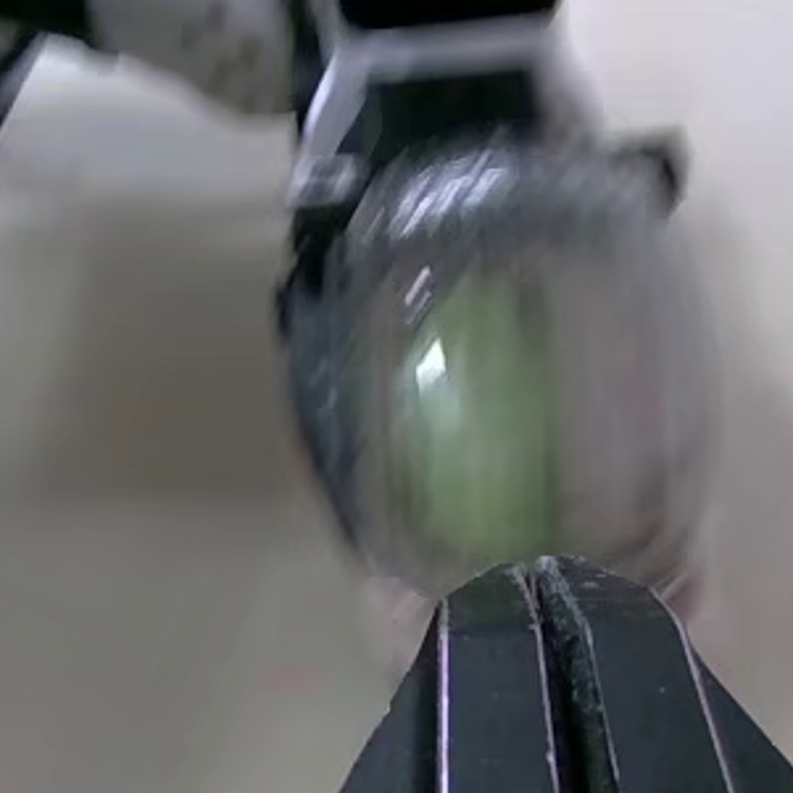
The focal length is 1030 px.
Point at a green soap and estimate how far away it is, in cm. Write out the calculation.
Pixel: (472, 457)
Edges: (392, 425), (553, 420)
Apparent size = √((553 - 392)² + (425 - 420)²) = 161 px
Actual size ≈ 2.0 cm
Depth = focal length · actual size / apparent size = 1030 · 2.0 / 161 = 12.8 cm
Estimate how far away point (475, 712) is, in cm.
6.8
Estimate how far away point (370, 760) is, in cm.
6.7
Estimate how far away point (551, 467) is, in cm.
12.3
